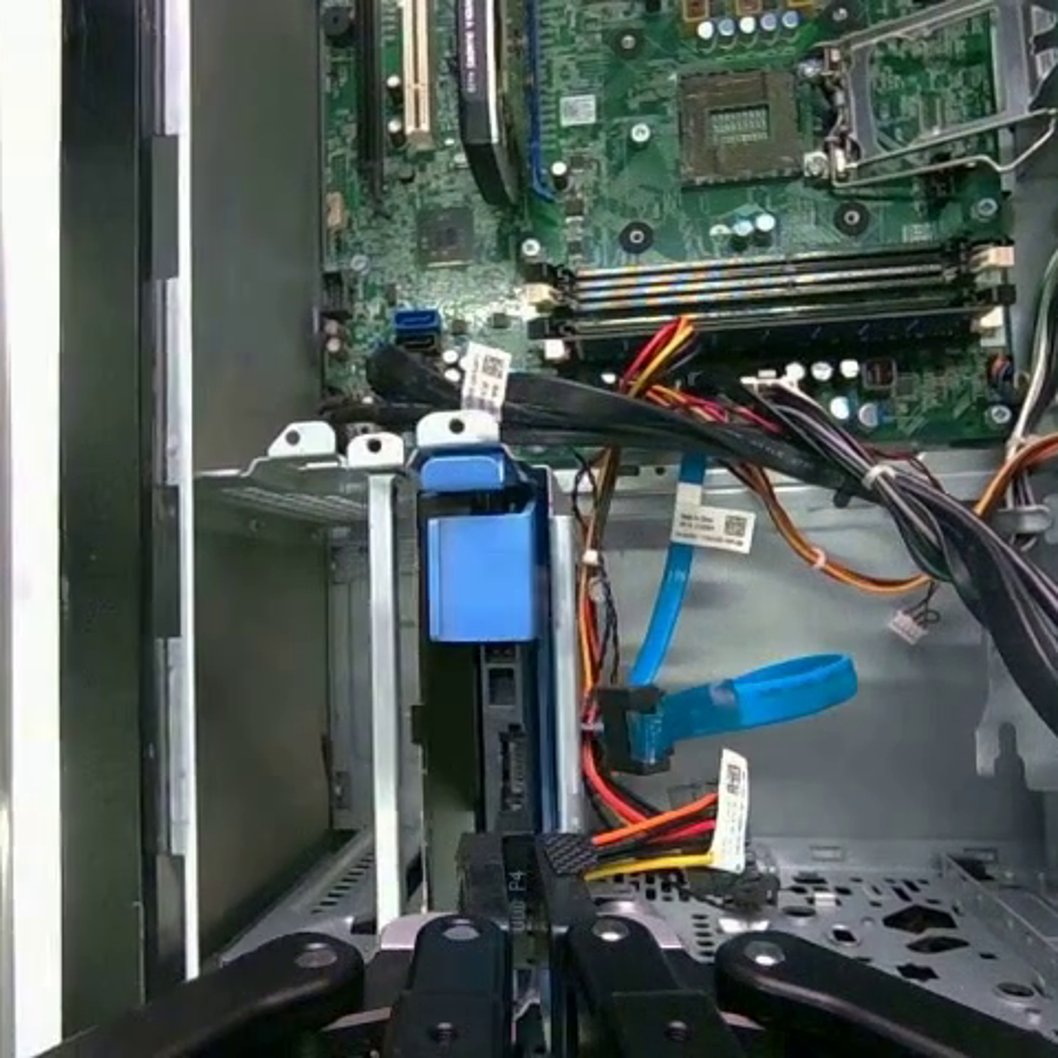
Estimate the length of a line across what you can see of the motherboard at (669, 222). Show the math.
True span ≈ 24.5 cm
Endpoints: (325, 222), (1008, 222)
Span in pixels = 1008 - 325 = 683 px
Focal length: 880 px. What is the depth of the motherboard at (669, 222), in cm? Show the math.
Depth = focal length × true span / span in pixels = 880 × 24.5 / 683 = 31.6 cm
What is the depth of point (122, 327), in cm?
18.0
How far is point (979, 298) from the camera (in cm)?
28.4
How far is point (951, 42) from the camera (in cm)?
30.3
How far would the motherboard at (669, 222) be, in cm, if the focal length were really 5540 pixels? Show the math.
Depth = focal length × true span / span in pixels = 5540 × 24.5 / 683 = 198.7 cm
